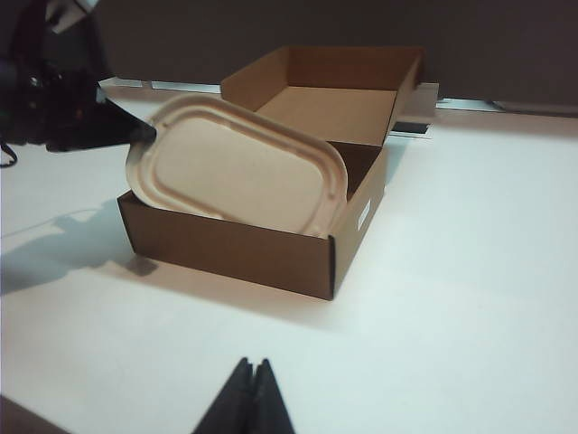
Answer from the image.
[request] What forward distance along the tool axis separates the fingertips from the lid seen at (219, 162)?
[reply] 28.9 centimeters
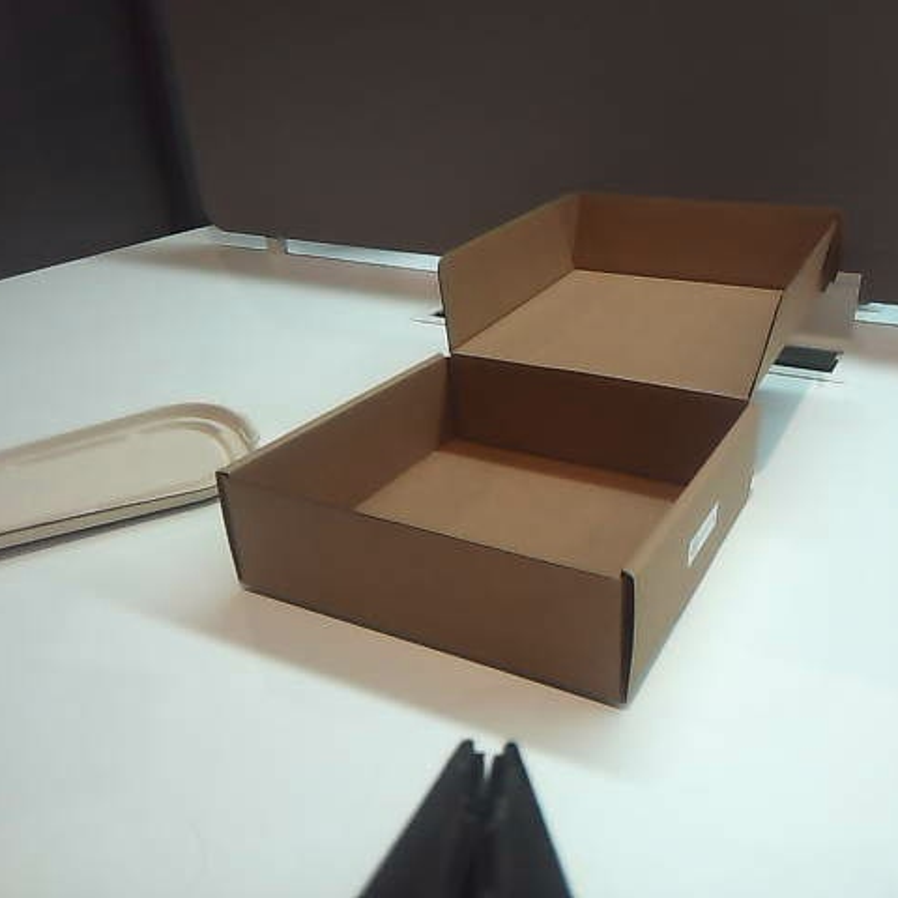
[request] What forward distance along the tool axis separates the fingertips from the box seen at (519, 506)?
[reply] 32.4 centimeters
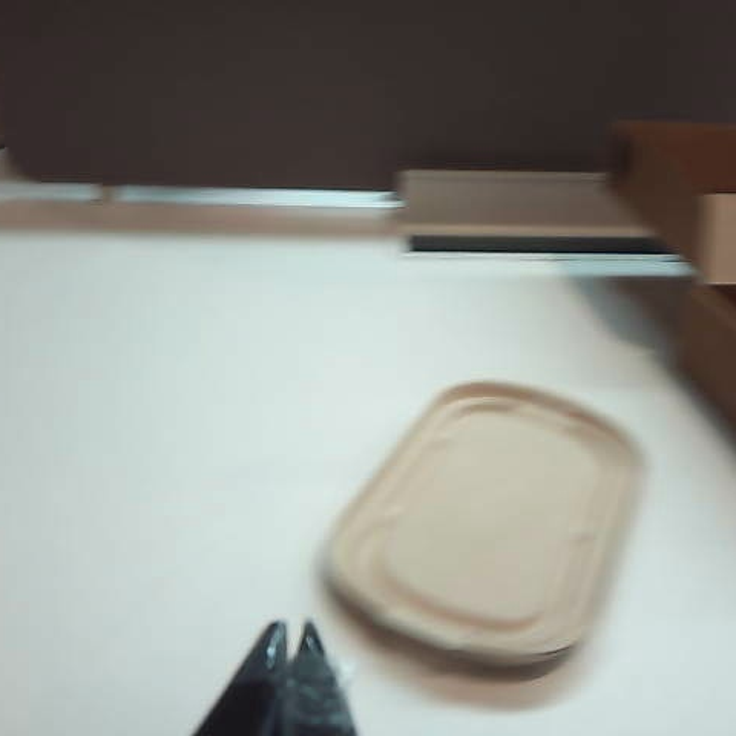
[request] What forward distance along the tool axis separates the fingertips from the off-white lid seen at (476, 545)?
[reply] 18.3 centimeters
